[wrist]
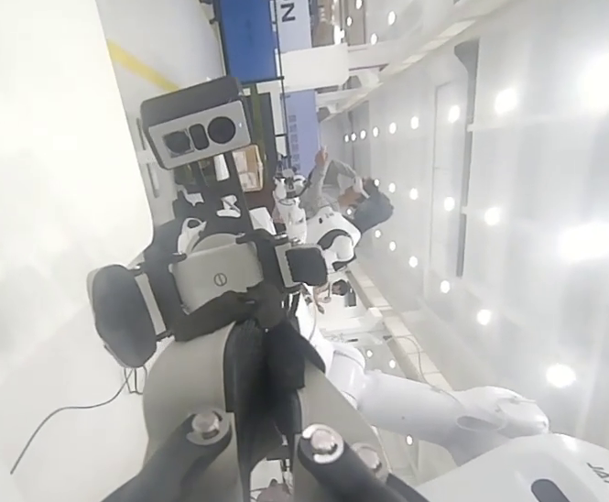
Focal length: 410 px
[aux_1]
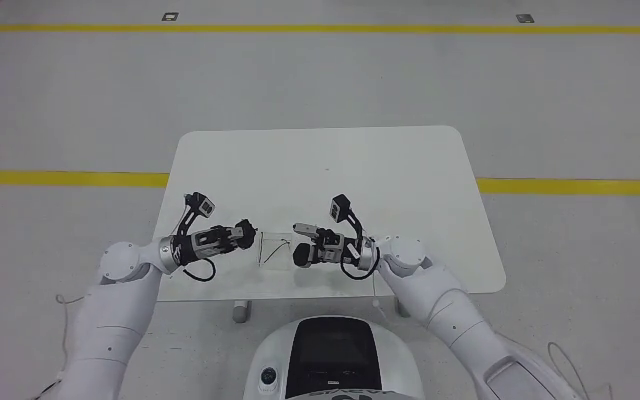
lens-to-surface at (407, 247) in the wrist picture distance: 24.3 ft
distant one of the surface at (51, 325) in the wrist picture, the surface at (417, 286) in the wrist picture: the surface at (417, 286) in the wrist picture
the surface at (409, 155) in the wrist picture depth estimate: 24.1 ft
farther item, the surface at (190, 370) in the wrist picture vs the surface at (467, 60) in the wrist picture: the surface at (467, 60) in the wrist picture
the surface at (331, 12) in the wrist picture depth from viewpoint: 21.8 ft
